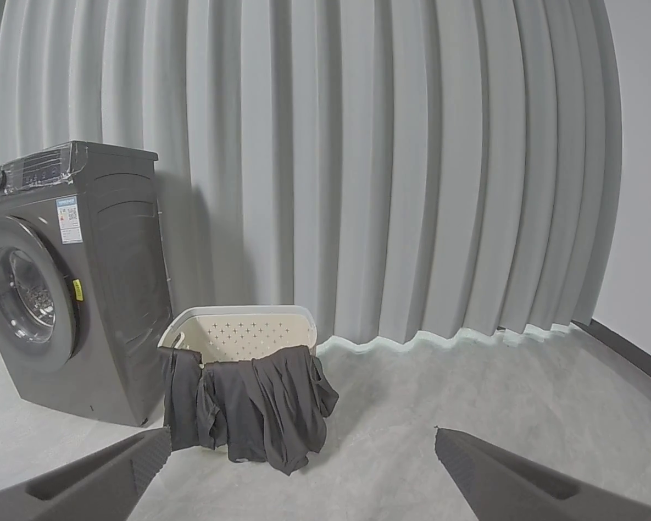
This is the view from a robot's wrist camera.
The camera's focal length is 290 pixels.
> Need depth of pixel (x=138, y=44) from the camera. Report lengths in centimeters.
89.6 cm.
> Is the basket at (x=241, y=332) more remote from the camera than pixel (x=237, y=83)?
No.
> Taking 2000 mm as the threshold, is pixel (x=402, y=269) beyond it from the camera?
No.
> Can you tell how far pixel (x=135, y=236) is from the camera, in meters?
0.764 m.
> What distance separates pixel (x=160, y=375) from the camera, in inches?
33.6 in.
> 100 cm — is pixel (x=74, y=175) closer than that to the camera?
Yes.
